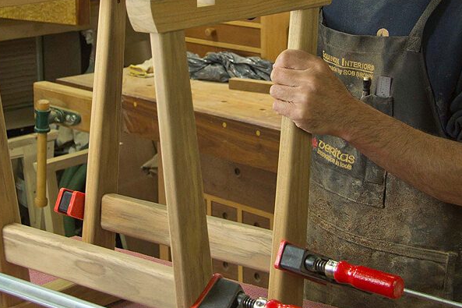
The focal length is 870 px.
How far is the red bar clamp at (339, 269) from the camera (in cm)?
125.3
